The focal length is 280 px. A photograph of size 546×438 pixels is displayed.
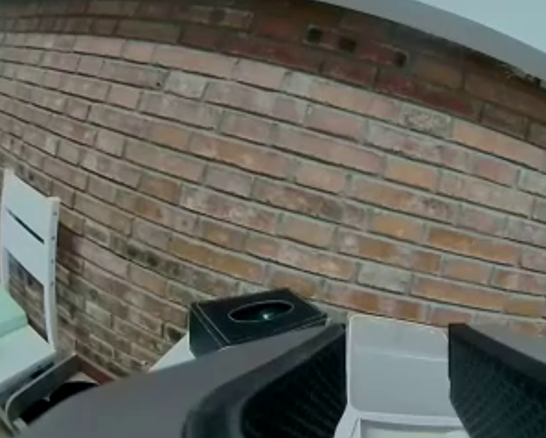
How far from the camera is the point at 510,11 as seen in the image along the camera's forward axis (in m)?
0.267

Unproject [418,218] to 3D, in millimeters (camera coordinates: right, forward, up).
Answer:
(286, 503, -2)

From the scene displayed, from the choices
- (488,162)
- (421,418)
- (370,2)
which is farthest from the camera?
(488,162)

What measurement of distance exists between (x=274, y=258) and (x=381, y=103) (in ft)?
1.287

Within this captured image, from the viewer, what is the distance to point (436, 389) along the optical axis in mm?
322

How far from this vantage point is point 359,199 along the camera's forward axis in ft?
1.759

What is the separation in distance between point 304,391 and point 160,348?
30.77 inches

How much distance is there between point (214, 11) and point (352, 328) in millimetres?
742

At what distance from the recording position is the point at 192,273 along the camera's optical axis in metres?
0.678

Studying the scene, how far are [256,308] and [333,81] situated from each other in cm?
45.5

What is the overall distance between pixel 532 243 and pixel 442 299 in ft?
0.816

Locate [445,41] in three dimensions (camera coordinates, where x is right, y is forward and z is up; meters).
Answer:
(0.330, 0.427, 0.381)

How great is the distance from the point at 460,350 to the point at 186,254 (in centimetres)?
64.7

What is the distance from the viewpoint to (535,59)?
0.291 m

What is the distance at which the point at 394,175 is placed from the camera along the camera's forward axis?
50.7cm

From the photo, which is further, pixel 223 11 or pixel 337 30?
pixel 223 11

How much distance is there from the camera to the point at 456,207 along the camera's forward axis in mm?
473

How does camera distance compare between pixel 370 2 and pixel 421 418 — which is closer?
pixel 421 418

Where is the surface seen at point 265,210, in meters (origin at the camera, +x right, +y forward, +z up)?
(-0.016, 0.601, 0.017)

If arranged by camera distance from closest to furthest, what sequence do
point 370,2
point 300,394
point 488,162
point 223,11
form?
point 300,394
point 370,2
point 488,162
point 223,11

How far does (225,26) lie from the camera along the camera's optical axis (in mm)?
580

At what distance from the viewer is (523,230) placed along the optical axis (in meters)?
0.429

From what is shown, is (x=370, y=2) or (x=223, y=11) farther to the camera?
(x=223, y=11)
